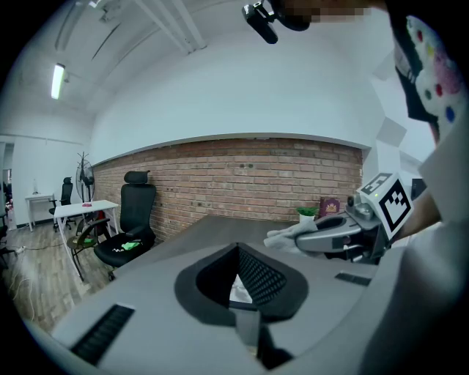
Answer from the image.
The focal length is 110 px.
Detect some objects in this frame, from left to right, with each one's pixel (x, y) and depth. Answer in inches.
- green potted plant: [305, 213], 27.8 in
- maroon box: [327, 206], 27.2 in

